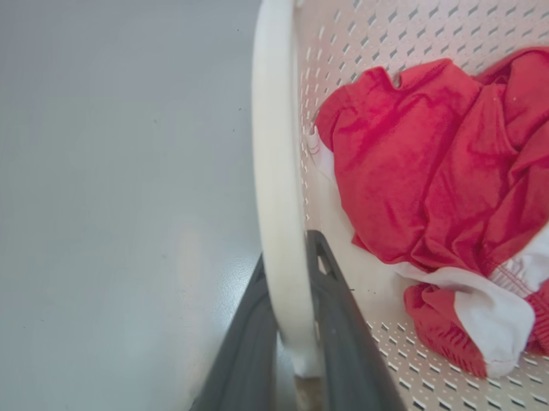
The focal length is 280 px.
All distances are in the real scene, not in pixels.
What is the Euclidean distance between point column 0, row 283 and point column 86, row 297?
~11.3 cm
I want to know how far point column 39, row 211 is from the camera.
~37.3 cm
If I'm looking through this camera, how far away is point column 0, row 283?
~36.5 cm
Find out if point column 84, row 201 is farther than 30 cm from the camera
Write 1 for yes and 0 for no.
1
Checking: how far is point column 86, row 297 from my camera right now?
~35.7 cm
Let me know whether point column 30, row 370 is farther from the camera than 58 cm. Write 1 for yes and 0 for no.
0
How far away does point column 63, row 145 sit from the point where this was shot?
~38.0 cm
